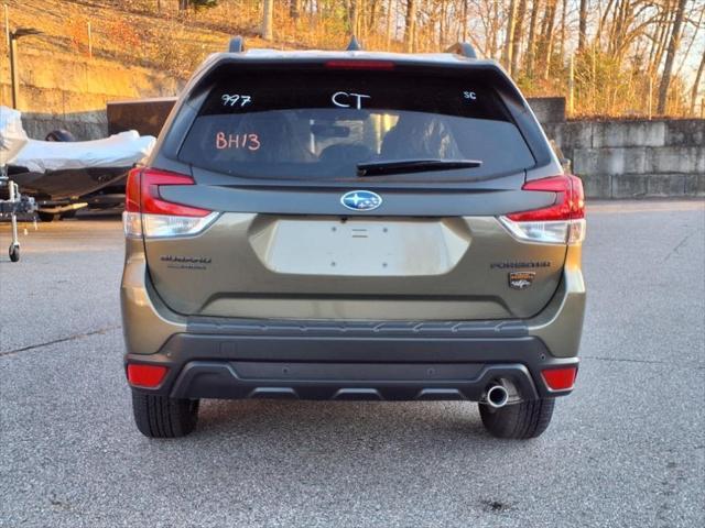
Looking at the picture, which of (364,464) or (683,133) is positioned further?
(683,133)

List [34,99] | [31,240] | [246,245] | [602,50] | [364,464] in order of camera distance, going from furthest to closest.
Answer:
[602,50] → [34,99] → [31,240] → [364,464] → [246,245]

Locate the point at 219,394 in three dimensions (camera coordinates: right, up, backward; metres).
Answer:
(-0.52, -0.52, -3.00)

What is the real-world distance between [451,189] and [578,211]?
566 mm

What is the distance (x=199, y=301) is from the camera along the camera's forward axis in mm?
2926

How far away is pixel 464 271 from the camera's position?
115 inches

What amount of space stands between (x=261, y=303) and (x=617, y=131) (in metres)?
22.6

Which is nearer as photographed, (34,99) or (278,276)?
(278,276)

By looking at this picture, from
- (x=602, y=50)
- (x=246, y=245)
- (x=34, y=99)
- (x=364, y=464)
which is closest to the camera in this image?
(x=246, y=245)

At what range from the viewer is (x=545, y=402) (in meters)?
3.63

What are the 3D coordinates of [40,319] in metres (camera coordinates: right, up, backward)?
(-2.69, -0.48, -6.55)

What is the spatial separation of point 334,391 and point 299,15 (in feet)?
117

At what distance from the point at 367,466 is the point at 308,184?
1387 mm

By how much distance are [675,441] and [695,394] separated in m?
0.92

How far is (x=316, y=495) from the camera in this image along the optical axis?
3.15m

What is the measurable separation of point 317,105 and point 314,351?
3.29 ft

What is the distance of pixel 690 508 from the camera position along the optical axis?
306cm

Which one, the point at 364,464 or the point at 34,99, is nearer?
the point at 364,464

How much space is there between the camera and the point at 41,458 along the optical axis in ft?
11.5

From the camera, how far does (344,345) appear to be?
2.88m

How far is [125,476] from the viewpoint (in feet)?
10.9

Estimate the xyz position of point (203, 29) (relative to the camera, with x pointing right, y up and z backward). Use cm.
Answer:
(-617, 972, -3136)

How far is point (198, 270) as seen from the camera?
115 inches
